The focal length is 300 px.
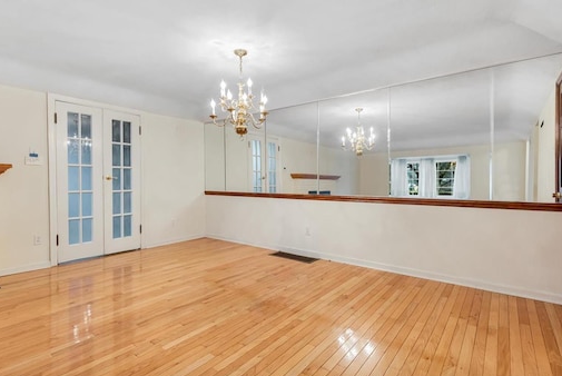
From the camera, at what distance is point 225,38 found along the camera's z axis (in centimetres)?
279

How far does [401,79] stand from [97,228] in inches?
183

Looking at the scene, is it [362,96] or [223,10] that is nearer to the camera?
[223,10]

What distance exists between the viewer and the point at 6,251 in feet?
11.9

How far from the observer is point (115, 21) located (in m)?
2.49

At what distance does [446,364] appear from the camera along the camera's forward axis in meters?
1.89

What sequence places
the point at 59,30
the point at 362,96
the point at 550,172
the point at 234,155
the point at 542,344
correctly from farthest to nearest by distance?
the point at 234,155, the point at 362,96, the point at 550,172, the point at 59,30, the point at 542,344

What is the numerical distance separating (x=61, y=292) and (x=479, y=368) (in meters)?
3.67

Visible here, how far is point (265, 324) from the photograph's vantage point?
2.41 metres

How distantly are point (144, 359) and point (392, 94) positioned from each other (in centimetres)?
371

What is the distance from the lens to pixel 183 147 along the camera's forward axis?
560 cm

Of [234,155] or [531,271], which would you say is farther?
[234,155]

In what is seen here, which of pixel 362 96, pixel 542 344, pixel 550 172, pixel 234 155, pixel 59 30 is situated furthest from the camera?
pixel 234 155

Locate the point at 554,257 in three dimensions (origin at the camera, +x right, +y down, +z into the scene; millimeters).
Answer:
(2530, 640, 2823)

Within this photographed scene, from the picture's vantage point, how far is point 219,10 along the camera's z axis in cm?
234

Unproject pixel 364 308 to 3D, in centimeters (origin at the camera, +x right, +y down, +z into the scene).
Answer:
(74, 107, 271)

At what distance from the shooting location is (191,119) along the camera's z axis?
5.68 meters

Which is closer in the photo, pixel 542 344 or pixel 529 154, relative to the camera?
pixel 542 344

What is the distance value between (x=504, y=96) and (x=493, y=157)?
0.64m

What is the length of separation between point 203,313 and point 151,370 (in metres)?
0.79

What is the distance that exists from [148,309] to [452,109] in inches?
155

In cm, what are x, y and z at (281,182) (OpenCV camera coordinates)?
(0, -9, 502)

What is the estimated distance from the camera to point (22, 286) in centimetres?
325
